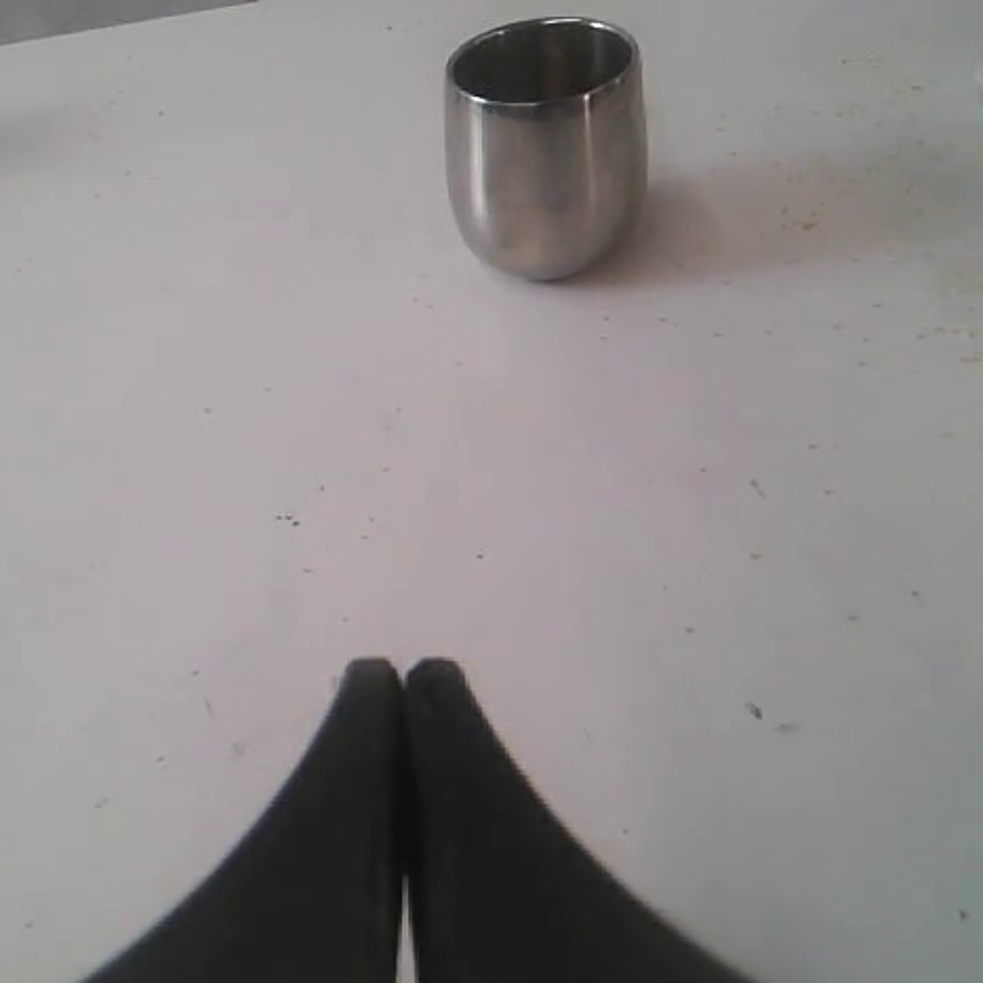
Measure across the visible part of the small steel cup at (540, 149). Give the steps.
Physical size ≈ 8.4 cm
Edges: (445, 149), (647, 149)
Apparent size = 647 − 445 = 202 px
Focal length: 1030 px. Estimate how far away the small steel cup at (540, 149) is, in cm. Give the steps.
Depth = focal length × physical size ÷ apparent size = 1030 × 8.4 ÷ 202 = 42.8 cm
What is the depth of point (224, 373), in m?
0.441
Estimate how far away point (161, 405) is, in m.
0.430
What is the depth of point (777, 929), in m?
0.240
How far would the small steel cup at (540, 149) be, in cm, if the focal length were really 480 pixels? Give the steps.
Depth = focal length × physical size ÷ apparent size = 480 × 8.4 ÷ 202 = 20.0 cm
